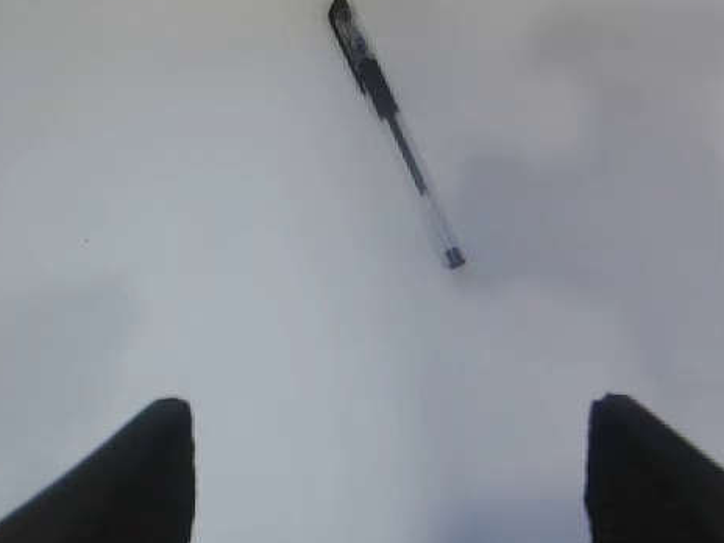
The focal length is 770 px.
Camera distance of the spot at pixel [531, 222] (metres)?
0.375 m, roughly.
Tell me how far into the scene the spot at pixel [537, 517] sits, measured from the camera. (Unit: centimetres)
Around 35.0 cm.
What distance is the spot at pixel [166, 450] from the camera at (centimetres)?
That's 10.6 cm.
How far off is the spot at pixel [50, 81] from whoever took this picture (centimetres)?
That's 38.0 cm.
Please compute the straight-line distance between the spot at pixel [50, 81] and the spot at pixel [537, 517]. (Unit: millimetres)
Straight line: 310 mm.
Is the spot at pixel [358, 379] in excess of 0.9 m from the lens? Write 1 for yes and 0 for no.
0
